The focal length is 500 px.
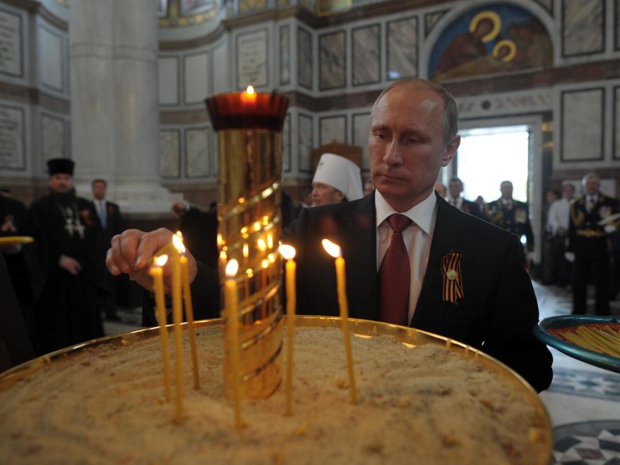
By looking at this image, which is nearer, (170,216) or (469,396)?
(469,396)

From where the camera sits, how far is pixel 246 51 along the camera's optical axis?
1188 centimetres

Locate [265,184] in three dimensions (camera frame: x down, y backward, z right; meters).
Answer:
(-0.07, -0.70, -0.06)

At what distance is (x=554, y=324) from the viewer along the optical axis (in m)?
1.13

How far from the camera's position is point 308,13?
11.6 meters

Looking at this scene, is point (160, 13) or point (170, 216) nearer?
point (170, 216)

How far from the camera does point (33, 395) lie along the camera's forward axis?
2.27 ft

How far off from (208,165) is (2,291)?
12.8m

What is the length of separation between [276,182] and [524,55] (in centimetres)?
1114

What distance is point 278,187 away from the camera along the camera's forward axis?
0.73 meters

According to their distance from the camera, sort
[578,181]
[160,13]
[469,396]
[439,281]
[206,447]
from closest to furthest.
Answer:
[206,447] < [469,396] < [439,281] < [578,181] < [160,13]

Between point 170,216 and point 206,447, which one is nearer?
point 206,447

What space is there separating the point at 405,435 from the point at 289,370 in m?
0.17

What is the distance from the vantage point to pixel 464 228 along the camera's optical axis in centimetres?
165

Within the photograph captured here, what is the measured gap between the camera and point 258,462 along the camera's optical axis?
511 millimetres

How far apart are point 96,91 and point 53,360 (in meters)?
6.90

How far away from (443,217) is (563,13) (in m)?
10.3

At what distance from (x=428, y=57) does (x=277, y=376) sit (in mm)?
11344

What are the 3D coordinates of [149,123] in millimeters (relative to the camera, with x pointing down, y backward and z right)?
(-1578, -7189, -2339)

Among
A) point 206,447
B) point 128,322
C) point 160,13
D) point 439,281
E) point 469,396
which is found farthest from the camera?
point 160,13

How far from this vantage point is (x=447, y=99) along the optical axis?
1.67 metres

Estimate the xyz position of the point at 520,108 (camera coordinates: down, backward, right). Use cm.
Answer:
(-255, -1024, 433)

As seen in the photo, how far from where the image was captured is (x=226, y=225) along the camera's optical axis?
697mm
